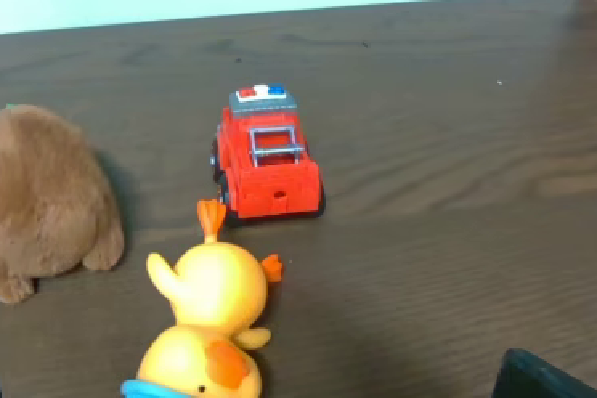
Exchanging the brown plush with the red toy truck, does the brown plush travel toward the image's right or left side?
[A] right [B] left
[A]
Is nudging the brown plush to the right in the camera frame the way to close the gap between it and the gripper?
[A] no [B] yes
[B]
